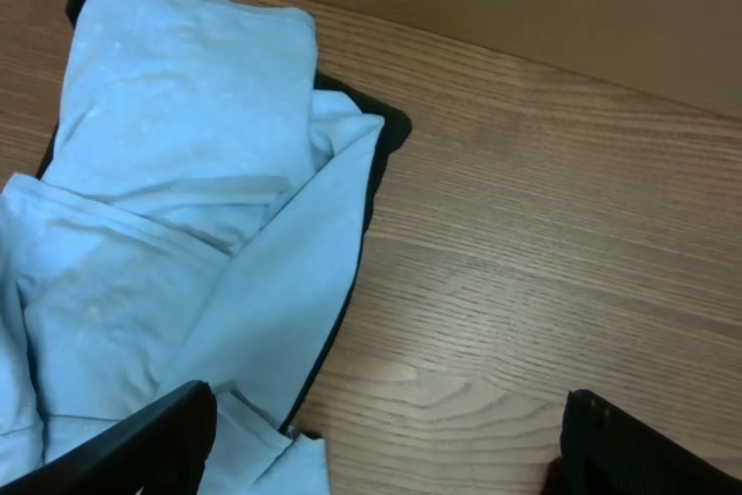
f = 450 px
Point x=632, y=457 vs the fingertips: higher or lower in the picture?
lower

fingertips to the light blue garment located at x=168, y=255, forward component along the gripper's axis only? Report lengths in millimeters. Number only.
184

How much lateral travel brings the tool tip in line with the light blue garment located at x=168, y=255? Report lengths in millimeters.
144 to the left

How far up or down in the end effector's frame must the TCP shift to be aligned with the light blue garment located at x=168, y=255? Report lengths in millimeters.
58 down

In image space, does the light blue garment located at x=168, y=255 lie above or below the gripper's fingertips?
above

